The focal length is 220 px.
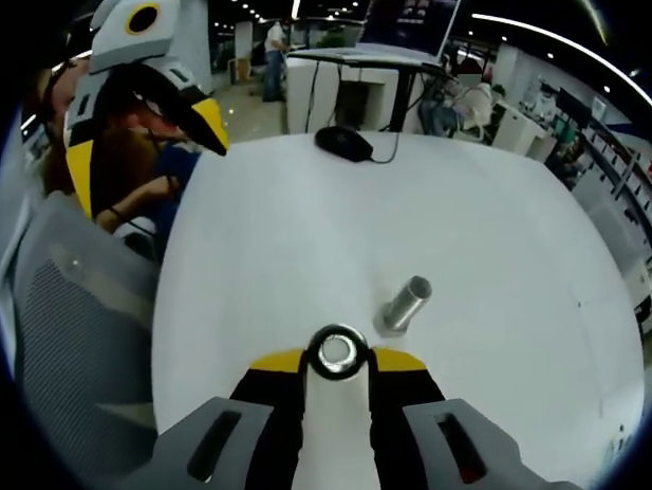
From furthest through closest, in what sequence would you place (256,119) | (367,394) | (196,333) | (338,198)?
(256,119) > (338,198) > (196,333) > (367,394)

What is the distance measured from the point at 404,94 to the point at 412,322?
71.4 cm

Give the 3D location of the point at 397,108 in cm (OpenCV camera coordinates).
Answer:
(23.9, -46.3, 63.0)

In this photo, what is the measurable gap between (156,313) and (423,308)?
27.2 cm

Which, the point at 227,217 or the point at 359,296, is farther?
the point at 227,217

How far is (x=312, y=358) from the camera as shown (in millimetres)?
123

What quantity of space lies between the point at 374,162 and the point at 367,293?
0.241 m

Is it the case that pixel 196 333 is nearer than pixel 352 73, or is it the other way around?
pixel 196 333

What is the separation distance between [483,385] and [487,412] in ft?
0.099

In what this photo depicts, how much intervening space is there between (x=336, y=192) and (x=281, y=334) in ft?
0.648

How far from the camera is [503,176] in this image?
39.2cm

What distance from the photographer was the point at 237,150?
1.222 ft

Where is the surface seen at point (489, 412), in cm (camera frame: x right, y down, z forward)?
(15.5, 15.7, 12.3)

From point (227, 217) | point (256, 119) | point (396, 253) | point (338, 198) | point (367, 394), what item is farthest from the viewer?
point (256, 119)

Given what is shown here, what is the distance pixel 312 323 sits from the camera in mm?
186

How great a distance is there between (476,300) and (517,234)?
0.185m

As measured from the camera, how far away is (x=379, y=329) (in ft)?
0.603

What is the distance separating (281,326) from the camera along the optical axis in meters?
0.183

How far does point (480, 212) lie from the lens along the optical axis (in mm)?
294

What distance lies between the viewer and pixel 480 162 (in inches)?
16.30

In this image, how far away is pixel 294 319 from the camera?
18.8 centimetres

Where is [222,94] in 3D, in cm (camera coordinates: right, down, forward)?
(-221.0, -320.4, 361.7)
